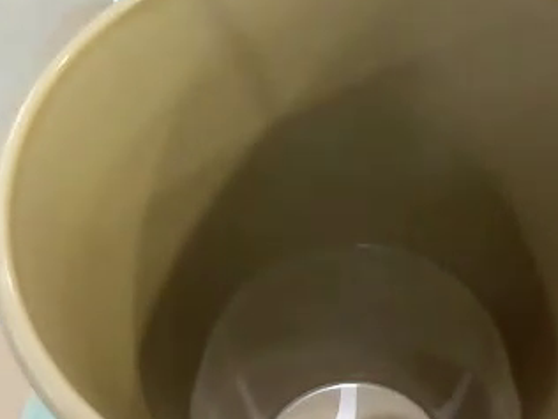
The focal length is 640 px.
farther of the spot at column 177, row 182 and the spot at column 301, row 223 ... The spot at column 301, row 223.
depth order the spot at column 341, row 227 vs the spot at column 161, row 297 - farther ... The spot at column 341, row 227.
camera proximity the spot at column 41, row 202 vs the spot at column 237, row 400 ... The spot at column 41, row 202.
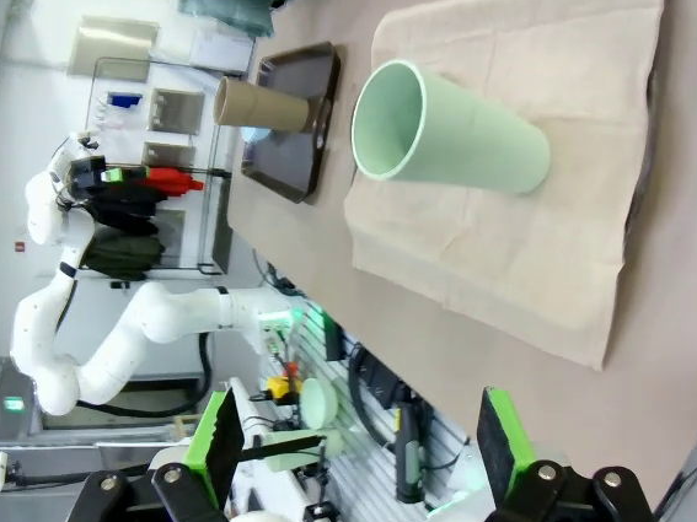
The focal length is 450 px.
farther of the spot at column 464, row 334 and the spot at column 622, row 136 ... The spot at column 464, row 334.
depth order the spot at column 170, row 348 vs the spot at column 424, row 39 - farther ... The spot at column 170, row 348.
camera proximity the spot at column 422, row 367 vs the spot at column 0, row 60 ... The spot at column 422, row 367.
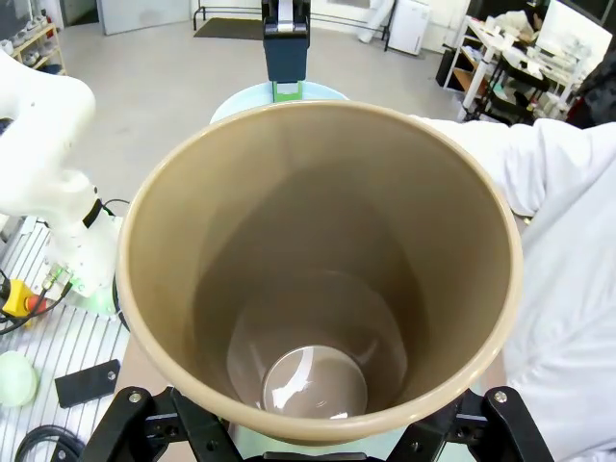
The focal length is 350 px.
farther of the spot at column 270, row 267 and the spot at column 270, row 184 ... The spot at column 270, row 267.
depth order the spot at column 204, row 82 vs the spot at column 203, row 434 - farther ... The spot at column 204, row 82.
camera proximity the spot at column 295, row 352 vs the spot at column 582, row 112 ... The spot at column 295, row 352.
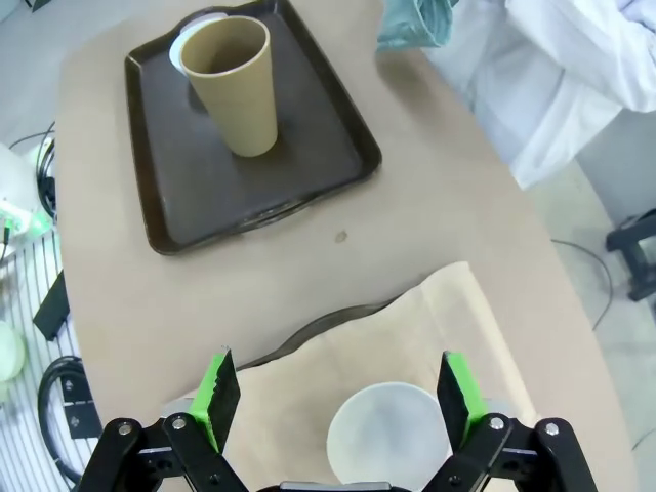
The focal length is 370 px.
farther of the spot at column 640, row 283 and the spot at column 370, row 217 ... The spot at column 640, row 283.
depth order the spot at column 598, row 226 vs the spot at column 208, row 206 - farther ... The spot at column 598, row 226.
